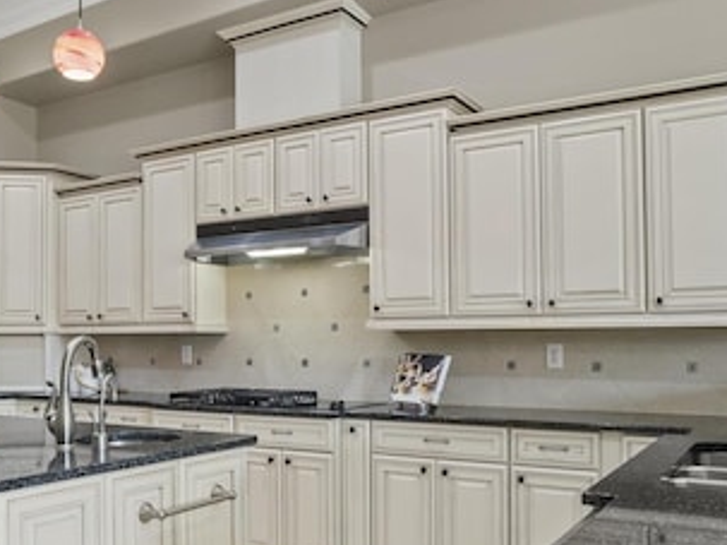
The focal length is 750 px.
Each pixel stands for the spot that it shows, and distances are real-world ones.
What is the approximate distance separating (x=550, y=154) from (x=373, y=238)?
37.1 inches

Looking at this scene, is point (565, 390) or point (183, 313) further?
point (183, 313)

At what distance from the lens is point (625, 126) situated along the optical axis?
3.47m

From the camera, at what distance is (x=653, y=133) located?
3.41 m

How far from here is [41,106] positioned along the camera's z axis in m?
5.98

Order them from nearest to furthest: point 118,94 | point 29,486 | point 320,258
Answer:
point 29,486 < point 320,258 < point 118,94

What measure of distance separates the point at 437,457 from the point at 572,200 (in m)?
1.32

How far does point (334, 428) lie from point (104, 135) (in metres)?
3.18

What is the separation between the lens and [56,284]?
17.0 ft

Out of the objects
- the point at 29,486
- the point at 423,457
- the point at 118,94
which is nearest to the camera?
the point at 29,486

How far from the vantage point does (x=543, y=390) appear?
3.86m

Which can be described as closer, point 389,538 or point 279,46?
point 389,538

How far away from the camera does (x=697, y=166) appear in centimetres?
332

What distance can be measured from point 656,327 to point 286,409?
1815 mm

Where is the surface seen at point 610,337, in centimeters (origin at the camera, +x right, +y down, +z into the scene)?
(119, 33, 373)

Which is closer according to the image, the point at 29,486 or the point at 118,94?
the point at 29,486

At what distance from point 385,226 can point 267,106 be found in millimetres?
1081

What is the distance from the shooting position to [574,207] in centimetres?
354

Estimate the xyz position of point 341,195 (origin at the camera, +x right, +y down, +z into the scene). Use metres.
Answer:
(-0.12, -0.39, 4.02)

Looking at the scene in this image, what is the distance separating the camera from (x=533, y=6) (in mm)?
4149

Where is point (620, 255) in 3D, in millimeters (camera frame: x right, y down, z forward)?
(1118, -57, 3435)

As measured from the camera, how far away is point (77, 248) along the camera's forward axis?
16.7 ft

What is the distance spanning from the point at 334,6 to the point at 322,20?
0.38 ft
